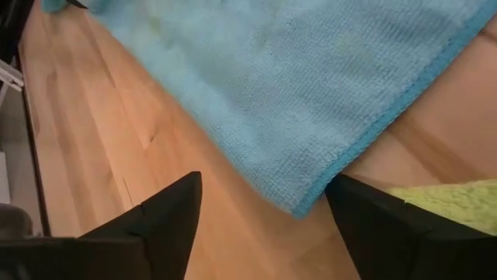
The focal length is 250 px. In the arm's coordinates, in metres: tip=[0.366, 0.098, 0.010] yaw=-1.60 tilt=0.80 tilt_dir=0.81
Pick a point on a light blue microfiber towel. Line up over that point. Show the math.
Light blue microfiber towel: at (293, 74)
Spot straight below the gripper: (276, 181)
Error right in the image ≈ 0.007 m
Error up in the image ≈ 0.050 m
Image right, in the arm's axes = (cos(yaw), sin(yaw)) = (cos(-1.60), sin(-1.60)) = (-0.029, -1.000)
Image up, in the arm's axes = (-sin(yaw), cos(yaw)) = (1.000, -0.029)
Move = error right * image right + error up * image up = 0.007 * (-0.029, -1.000) + 0.050 * (1.000, -0.029) = (0.050, -0.008) m
Target = tip + move = (0.366, 0.098) + (0.050, -0.008) = (0.416, 0.090) m
Length of the move = sqrt(0.050^2 + (-0.008)^2) = 0.051 m
Lined up to begin with (within 0.02 m)? 0.051 >= 0.02, so no
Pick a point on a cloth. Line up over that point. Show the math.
Cloth: at (463, 202)
Spot straight below the gripper: (276, 181)
Error right in the image ≈ 0.064 m
Error up in the image ≈ -0.006 m
Image right, in the arm's axes = (cos(yaw), sin(yaw)) = (cos(-1.60), sin(-1.60)) = (-0.029, -1.000)
Image up, in the arm's axes = (-sin(yaw), cos(yaw)) = (1.000, -0.029)
Move = error right * image right + error up * image up = 0.064 * (-0.029, -1.000) + (-0.006) * (1.000, -0.029) = (-0.008, -0.064) m
Target = tip + move = (0.366, 0.098) + (-0.008, -0.064) = (0.358, 0.034) m
Length of the move = sqrt((-0.008)^2 + (-0.064)^2) = 0.064 m
Lined up to begin with (within 0.02 m)? 0.064 >= 0.02, so no
